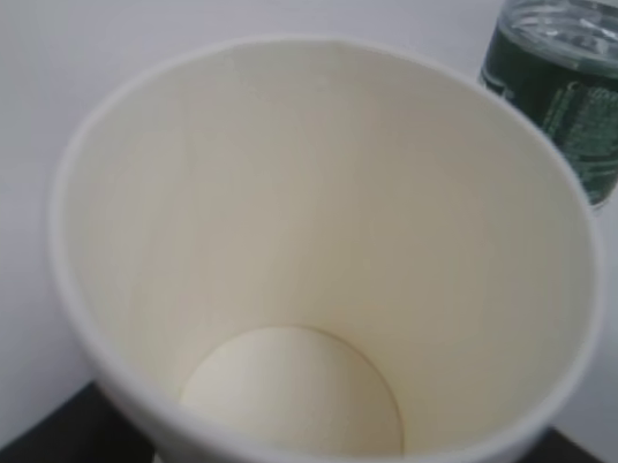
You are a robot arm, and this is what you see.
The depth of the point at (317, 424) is 15.6 cm.
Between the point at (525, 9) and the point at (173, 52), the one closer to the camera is the point at (525, 9).
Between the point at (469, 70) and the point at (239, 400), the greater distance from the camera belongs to the point at (469, 70).
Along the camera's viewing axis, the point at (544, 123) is 19.3 cm out.
